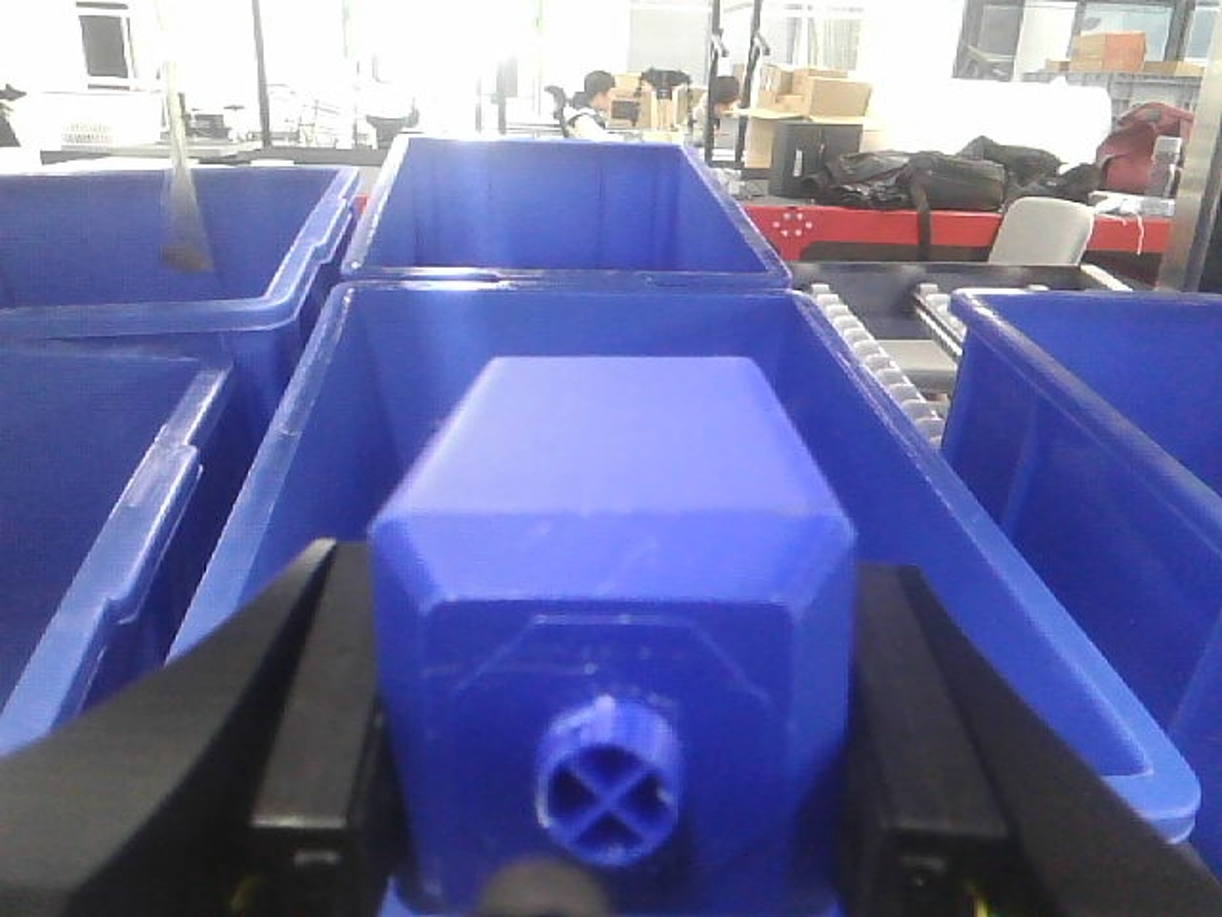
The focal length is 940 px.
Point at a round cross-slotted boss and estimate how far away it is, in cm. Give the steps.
Position in the image: (608, 791)
Endpoints: (537, 782), (680, 782)
Apparent size = 680 - 537 = 143 px
Actual size ≈ 1.2 cm
Distance from the camera = focal length · actual size / apparent size = 940 · 1.2 / 143 = 7.9 cm
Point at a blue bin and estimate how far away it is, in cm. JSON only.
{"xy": [600, 214], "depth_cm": 110.4}
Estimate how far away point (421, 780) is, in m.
0.09
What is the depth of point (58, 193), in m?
0.84
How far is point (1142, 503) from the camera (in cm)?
51.1
